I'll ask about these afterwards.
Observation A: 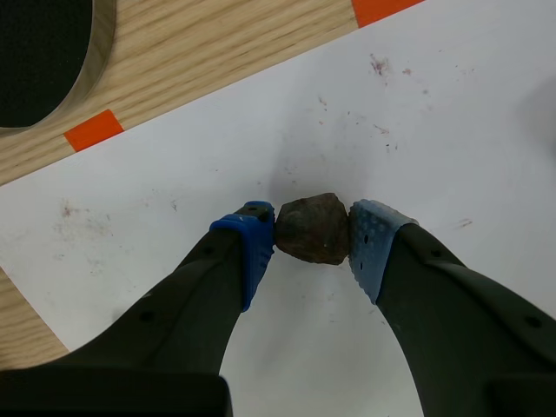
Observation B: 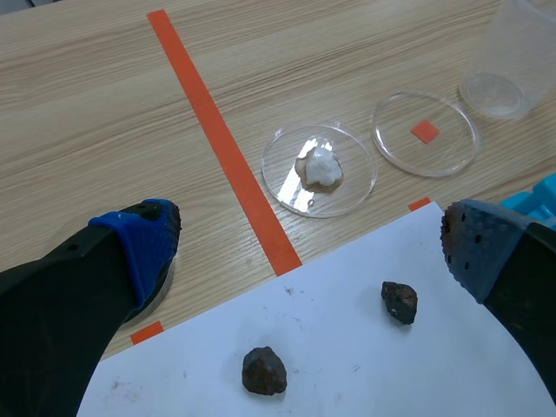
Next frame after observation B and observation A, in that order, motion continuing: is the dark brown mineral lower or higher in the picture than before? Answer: Higher
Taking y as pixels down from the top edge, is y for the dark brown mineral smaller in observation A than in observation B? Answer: Yes
